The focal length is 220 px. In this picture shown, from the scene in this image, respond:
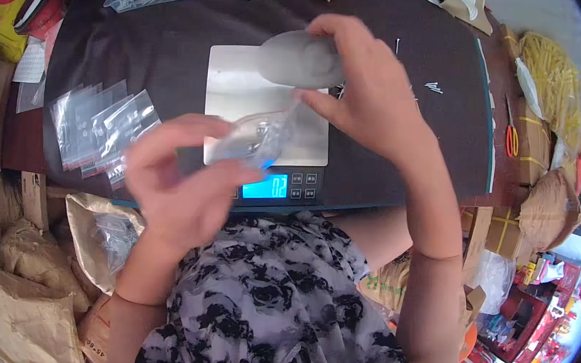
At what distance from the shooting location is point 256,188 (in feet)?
0.985

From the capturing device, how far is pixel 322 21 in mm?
140

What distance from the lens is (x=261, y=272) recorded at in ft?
0.961

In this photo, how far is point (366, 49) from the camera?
0.131m

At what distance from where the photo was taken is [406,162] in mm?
166

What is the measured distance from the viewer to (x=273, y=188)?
0.304m

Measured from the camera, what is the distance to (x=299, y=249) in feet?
1.115

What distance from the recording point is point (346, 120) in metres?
0.170
